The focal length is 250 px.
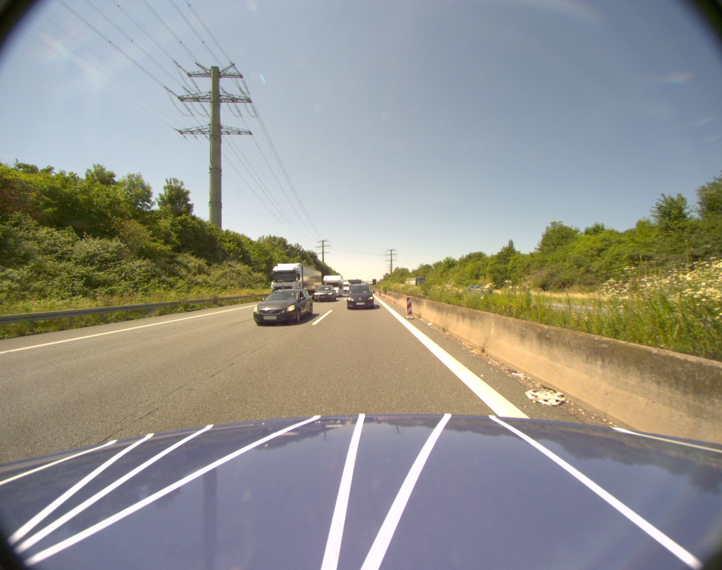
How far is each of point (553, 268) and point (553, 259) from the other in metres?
1.32

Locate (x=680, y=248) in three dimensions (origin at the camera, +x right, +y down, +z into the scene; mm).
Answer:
(26732, -3258, 21277)

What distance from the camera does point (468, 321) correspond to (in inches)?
261

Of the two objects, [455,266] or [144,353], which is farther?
[455,266]

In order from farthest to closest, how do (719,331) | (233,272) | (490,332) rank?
(233,272)
(490,332)
(719,331)

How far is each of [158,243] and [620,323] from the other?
30621 millimetres

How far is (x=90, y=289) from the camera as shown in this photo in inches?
605

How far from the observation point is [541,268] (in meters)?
38.8

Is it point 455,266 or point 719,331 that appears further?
point 455,266

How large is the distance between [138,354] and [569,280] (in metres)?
39.3

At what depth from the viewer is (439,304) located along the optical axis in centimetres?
982

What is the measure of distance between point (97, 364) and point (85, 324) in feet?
29.5

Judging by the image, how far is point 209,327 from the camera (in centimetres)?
1102

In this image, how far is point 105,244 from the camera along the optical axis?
62.6 ft

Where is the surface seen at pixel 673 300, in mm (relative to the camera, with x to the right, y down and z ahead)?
(3091, 125, 2522)

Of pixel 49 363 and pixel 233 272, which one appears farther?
pixel 233 272

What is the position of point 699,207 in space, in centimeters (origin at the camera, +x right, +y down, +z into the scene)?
(3121, -745, 2348)

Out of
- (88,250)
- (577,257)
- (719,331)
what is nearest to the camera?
(719,331)

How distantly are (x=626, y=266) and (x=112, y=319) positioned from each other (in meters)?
40.8

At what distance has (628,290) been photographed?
11.0 feet

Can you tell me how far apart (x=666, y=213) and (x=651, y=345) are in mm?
35806

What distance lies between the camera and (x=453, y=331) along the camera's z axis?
746 centimetres

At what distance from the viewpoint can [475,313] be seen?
7.12 meters
